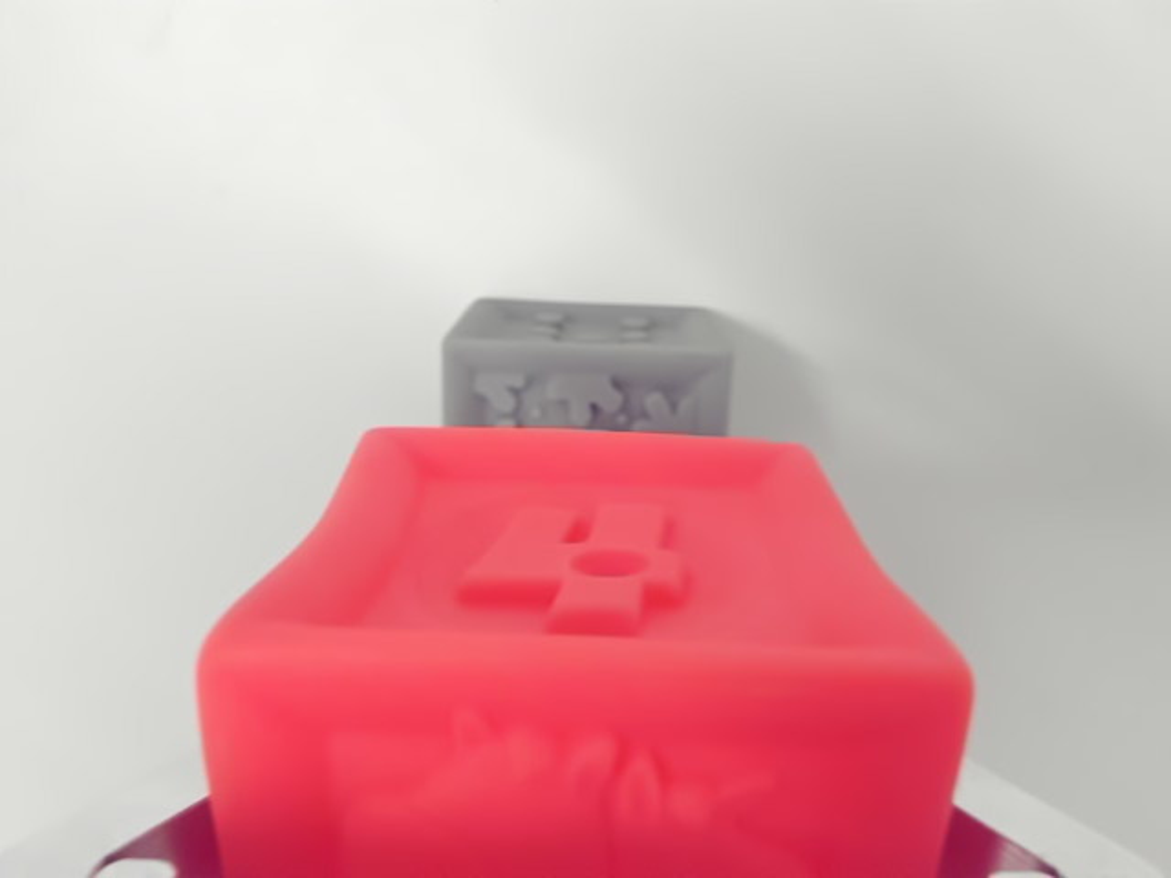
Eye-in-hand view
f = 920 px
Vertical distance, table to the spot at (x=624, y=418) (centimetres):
5.1
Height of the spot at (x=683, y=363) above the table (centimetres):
5.2
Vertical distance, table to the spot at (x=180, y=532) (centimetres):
0.0
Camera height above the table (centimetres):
22.2
